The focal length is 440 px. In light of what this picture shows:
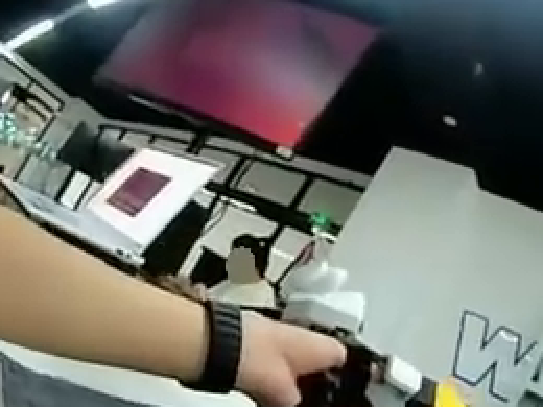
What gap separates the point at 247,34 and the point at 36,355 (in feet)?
2.553

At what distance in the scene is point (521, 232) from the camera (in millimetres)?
2814

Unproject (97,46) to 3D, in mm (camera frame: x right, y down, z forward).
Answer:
(-2112, -1971, 4775)

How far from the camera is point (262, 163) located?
503.5cm

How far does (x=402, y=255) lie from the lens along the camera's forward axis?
10.013 ft

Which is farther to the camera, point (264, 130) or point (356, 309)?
point (264, 130)

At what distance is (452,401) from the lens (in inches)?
11.58

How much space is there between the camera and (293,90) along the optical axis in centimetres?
85.9

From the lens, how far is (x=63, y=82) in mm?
5507

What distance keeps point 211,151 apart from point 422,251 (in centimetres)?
317.7

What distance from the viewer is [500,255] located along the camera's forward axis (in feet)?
9.183

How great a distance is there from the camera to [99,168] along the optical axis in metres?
2.944

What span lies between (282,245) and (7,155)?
12.461 ft

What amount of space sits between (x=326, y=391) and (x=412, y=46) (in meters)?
2.774

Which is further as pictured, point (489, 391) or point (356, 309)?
point (489, 391)

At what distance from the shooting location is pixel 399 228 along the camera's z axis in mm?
3152

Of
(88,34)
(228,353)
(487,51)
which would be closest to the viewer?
(228,353)

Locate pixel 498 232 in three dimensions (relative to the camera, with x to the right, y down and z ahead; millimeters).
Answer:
(1618, 153, 2889)

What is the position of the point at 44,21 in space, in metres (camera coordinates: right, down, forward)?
(-2.806, -2.384, 4.567)

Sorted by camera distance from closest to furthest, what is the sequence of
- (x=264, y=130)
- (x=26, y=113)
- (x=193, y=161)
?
(x=264, y=130), (x=193, y=161), (x=26, y=113)

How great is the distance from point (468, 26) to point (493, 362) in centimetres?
214.4

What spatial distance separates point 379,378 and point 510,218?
309.2 centimetres

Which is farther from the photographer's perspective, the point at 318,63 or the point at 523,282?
the point at 523,282
